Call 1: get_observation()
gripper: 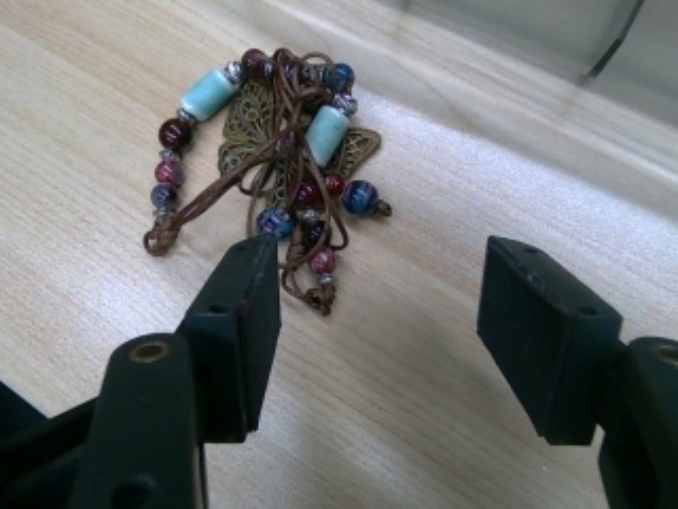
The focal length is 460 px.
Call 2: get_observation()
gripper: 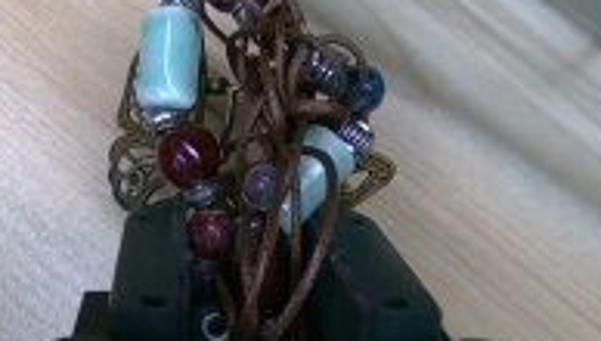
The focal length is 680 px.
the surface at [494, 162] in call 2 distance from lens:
13.8 cm.
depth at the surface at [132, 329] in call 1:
13.3 cm.
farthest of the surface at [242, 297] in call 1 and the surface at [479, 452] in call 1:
The surface at [479, 452] in call 1.
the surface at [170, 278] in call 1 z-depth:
13.4 cm.
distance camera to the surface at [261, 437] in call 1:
12.3 cm.
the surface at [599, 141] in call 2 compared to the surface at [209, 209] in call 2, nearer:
The surface at [209, 209] in call 2.
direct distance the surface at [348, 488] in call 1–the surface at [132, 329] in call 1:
7.4 cm.
